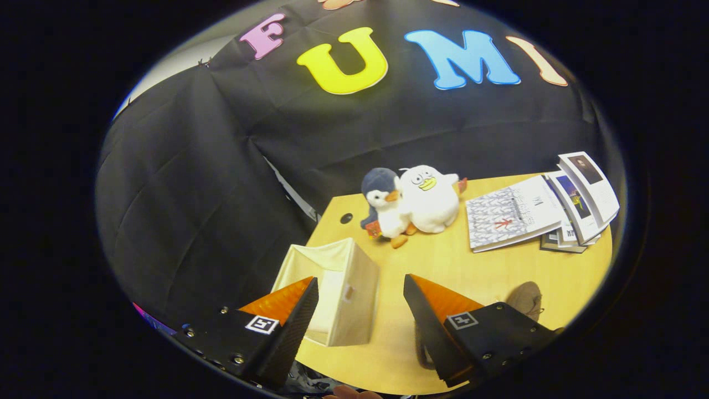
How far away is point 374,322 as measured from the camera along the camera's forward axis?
1.109ft

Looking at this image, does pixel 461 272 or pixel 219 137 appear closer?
pixel 461 272

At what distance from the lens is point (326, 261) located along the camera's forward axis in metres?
0.424

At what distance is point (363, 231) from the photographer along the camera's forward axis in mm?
598

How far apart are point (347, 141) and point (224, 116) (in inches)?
28.90

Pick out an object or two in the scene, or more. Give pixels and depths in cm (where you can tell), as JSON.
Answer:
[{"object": "wooden table", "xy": [487, 271], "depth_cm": 30.6}, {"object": "brownish shoe", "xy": [525, 300]}, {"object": "cream fabric storage box", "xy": [338, 288]}, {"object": "grey penguin", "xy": [382, 202], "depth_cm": 41.2}, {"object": "white duck", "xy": [431, 198], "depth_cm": 39.6}]

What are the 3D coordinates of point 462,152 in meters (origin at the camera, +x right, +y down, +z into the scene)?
(0.370, -0.228, 0.560)

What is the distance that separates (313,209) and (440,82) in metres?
1.061

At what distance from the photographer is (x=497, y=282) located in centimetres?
27.1

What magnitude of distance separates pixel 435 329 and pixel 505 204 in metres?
0.428

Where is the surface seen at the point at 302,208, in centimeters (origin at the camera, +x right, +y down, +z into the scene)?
(-36.7, 1.0, 109.7)

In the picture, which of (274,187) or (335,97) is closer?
(335,97)

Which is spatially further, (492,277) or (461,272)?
(461,272)

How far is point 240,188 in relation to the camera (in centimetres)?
77.6

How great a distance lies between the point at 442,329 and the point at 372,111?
0.685m

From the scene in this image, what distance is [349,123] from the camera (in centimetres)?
62.8

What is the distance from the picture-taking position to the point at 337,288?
0.451m

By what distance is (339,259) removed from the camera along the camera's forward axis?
0.411m
